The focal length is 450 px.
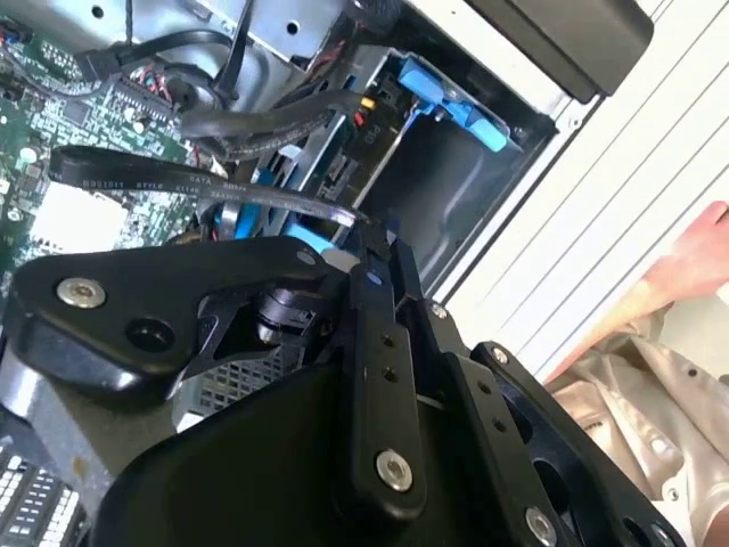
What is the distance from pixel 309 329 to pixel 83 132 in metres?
0.238

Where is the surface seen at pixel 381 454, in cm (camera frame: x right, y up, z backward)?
(0.3, -2.6, -6.5)

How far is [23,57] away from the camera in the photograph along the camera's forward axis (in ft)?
0.795

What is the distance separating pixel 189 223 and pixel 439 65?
7.84 inches

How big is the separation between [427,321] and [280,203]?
63 mm

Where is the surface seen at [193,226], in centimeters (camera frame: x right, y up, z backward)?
(-11.0, 3.0, -29.2)

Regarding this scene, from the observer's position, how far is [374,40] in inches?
7.08

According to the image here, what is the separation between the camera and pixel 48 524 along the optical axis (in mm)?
311

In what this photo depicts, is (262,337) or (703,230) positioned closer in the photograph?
(262,337)

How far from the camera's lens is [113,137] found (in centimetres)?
26.9

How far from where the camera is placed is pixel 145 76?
0.253 m

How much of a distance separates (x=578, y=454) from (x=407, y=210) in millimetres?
175

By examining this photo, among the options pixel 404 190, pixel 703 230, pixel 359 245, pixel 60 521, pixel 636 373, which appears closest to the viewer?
pixel 359 245

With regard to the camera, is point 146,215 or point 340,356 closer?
point 340,356

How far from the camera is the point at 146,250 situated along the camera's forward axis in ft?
0.277

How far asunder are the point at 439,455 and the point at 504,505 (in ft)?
0.051

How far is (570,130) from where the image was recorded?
0.165 meters

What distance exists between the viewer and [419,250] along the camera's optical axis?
222 millimetres

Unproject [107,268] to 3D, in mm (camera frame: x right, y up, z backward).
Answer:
(-43, 1, -76)

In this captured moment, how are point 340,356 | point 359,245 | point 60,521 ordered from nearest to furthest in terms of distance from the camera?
1. point 340,356
2. point 359,245
3. point 60,521

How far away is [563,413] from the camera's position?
10.2cm

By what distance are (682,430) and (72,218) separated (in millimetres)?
711

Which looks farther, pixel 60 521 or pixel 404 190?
pixel 60 521
